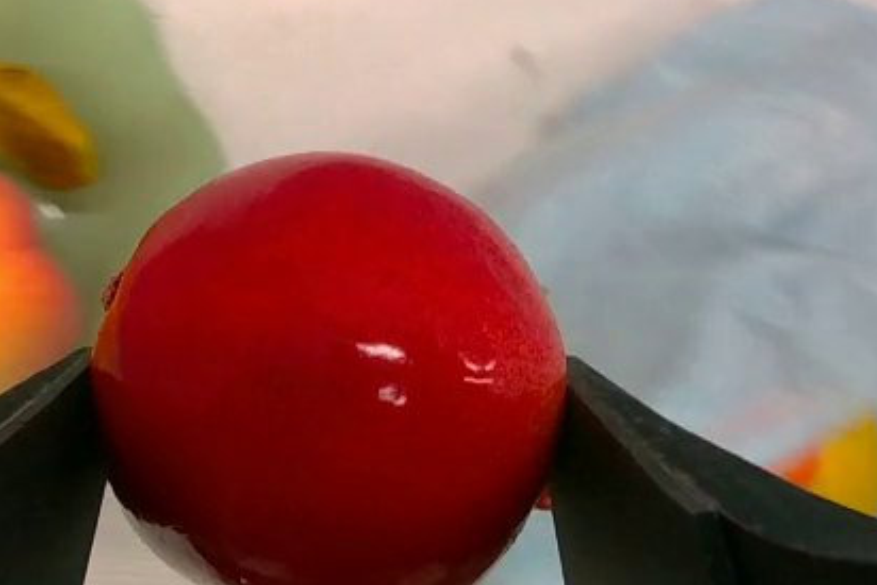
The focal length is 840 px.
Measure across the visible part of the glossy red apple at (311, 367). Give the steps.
True span ≈ 6.9 cm
Edges: (143, 241), (520, 523)
Apparent span = √((520 − 143)² + (523 − 241)²) = 471 px
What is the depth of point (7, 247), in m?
0.272
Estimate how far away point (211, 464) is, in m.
0.110
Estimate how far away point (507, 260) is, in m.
0.125
